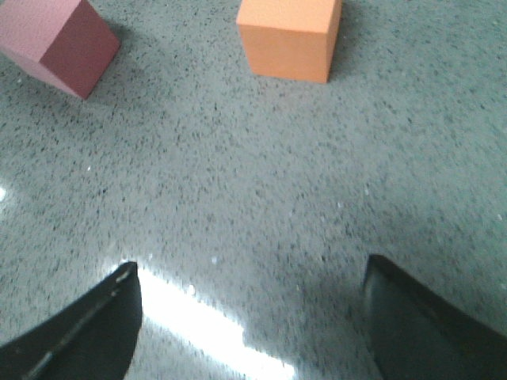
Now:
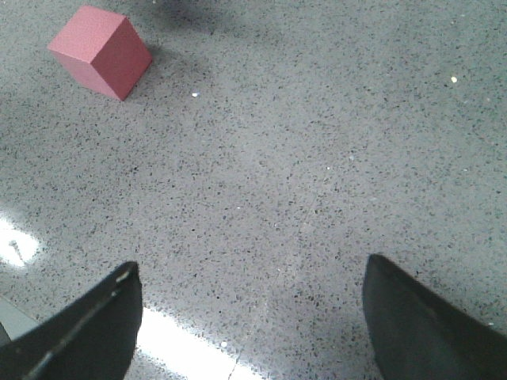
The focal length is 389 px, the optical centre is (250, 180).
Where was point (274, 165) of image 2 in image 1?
[273, 197]
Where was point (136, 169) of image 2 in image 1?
[105, 192]
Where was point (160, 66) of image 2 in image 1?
[131, 55]
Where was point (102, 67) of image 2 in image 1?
[55, 63]
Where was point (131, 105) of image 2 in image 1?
[95, 106]
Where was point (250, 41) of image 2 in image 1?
hidden
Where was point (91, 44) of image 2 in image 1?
[40, 34]
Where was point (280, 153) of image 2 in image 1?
[281, 183]
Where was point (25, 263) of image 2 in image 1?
out of view
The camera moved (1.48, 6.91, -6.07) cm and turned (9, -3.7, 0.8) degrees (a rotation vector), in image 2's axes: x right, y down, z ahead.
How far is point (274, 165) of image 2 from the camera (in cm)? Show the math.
In image 1: (273, 197)
Lens distortion: small
Without the rotation = (273, 197) rotated by (-9, 3.7, -0.8) degrees = (300, 259)
Disparity in y = 259 − 165 = 94 px
Pixels from centre = 259 − 180 = 79 px
Depth = (focal length × move down − pixels from centre × move ahead) / disparity = (389 × 6.91 − 79 × (-6.07)) / 94 = (2687.99 − (-479.53)) / 94 = 3167.52 / 94 = 33.7 cm
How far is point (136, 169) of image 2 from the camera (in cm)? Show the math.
In image 1: (105, 192)
Lens distortion: small
Without the rotation = (105, 192) rotated by (-9, 3.7, -0.8) degrees = (131, 255)
Disparity in y = 255 − 169 = 86 px
Pixels from centre = 255 − 180 = 75 px
Depth = (focal length × move down − pixels from centre × move ahead) / disparity = (389 × 6.91 − 75 × (-6.07)) / 86 = (2687.99 − (-455.25)) / 86 = 3143.24 / 86 = 36.5 cm
